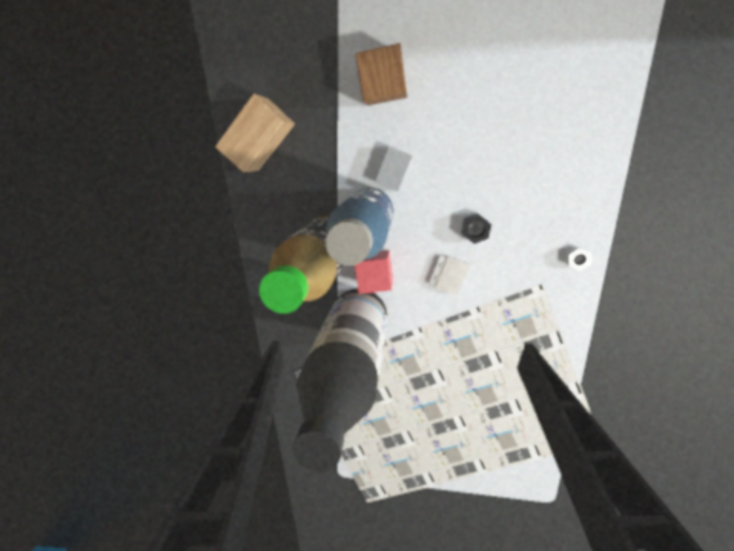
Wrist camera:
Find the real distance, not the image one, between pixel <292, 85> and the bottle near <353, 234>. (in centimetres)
19.7
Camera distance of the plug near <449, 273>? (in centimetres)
37.9
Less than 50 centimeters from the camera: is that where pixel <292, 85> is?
yes
